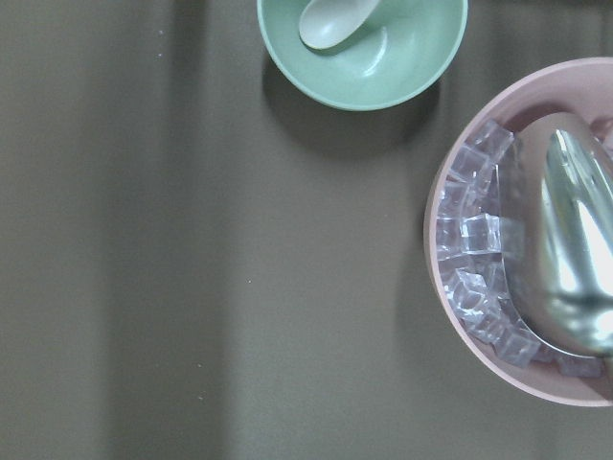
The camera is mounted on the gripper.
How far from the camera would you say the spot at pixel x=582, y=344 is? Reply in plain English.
Measured from the camera, the spot at pixel x=582, y=344 is 9.9 in away.

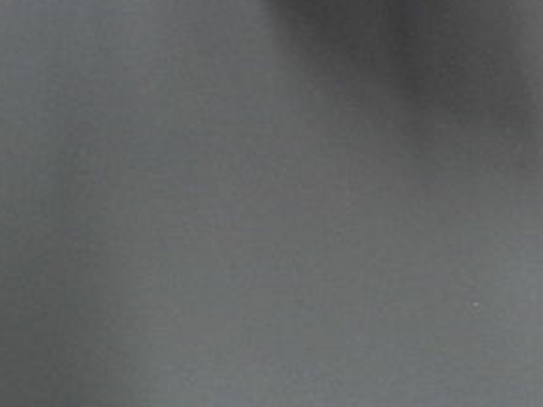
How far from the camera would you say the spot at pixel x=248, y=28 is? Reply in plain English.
Measured from the camera, the spot at pixel x=248, y=28 is 11.5 in away.

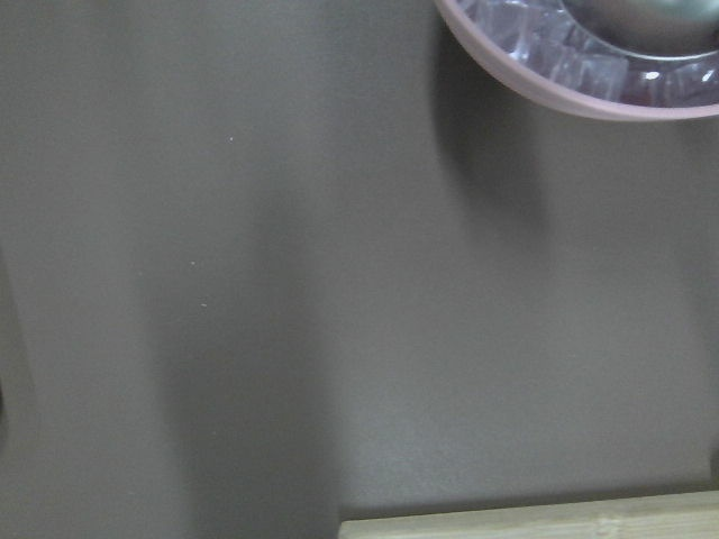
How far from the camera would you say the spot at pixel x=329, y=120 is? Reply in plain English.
Measured from the camera, the spot at pixel x=329, y=120 is 11.5 in away.

